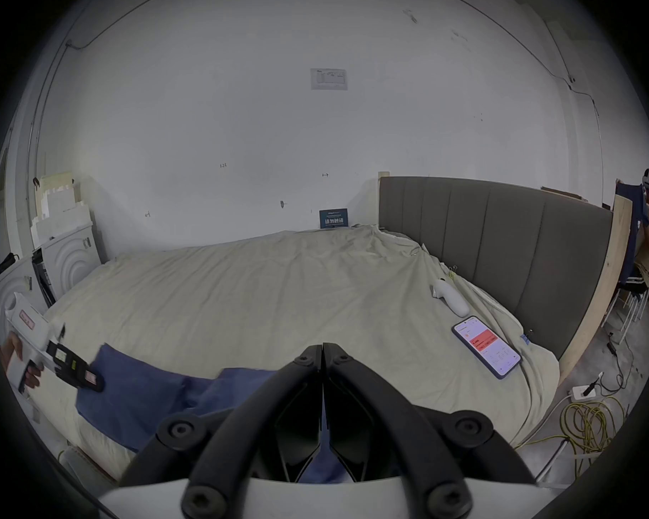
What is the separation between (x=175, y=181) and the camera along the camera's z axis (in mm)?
1000

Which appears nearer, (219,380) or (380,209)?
(219,380)

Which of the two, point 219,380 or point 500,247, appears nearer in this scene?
point 219,380

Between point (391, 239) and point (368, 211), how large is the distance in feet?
1.548

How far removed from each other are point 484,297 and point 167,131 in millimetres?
1731

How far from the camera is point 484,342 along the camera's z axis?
304mm

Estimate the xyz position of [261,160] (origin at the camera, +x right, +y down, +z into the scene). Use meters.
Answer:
(-0.368, -0.576, 1.057)

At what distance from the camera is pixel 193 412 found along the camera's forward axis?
0.223 meters

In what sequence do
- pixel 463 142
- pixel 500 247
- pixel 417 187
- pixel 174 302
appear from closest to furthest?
pixel 500 247, pixel 174 302, pixel 417 187, pixel 463 142

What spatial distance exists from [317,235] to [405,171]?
74.4 cm

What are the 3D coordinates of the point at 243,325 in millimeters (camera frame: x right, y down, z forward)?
(-189, 155, 436)

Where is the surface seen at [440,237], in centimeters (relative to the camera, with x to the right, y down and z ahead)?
(38.5, -7.3, 59.9)

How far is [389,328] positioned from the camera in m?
0.400

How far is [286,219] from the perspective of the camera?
120.9cm

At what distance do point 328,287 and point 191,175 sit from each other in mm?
1118

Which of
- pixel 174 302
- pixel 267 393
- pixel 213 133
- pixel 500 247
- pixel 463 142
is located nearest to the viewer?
pixel 267 393

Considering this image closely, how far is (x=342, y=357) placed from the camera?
0.283 ft

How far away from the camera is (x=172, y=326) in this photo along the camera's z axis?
41.2cm

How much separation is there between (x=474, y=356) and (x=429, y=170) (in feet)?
4.265

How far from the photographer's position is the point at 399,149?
113.4 cm

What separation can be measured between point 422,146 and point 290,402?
4.974ft

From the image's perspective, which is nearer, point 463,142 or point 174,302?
point 174,302

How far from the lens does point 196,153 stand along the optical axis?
96.6 cm
